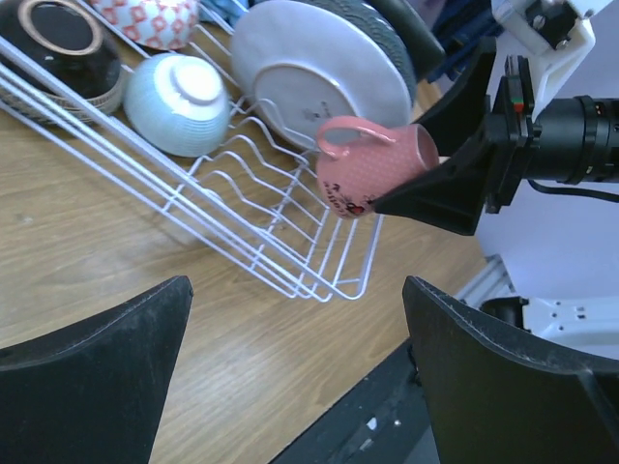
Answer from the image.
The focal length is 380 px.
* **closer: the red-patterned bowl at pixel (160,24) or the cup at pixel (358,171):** cup
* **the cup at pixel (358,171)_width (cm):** 8.8
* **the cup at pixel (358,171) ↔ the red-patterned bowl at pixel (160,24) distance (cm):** 27.2
